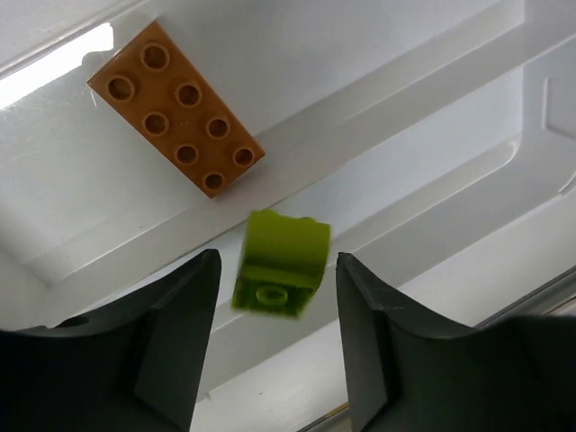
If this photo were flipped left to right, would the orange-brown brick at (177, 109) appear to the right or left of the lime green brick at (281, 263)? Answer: right
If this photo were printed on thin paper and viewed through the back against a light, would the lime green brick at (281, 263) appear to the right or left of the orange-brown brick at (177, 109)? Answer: left
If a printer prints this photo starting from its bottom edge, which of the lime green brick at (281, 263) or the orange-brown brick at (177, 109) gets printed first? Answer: the lime green brick
